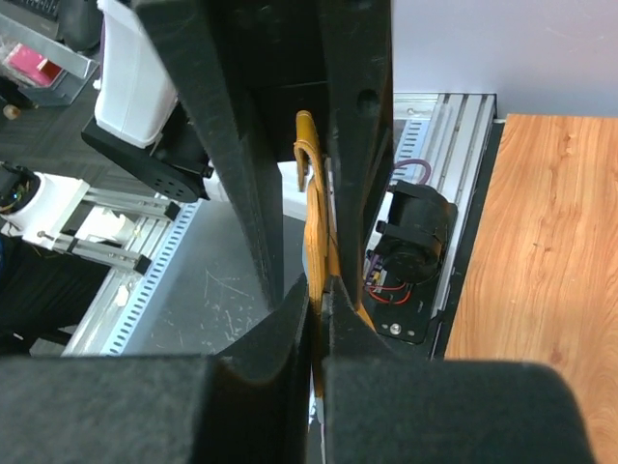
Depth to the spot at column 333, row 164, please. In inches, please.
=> 5.7 in
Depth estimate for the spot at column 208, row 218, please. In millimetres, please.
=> 750 mm
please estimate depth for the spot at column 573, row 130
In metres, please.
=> 0.549 m
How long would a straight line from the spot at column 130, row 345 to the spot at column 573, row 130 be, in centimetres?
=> 73.5 cm
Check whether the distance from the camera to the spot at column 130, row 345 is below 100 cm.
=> yes
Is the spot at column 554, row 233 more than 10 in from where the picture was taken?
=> yes
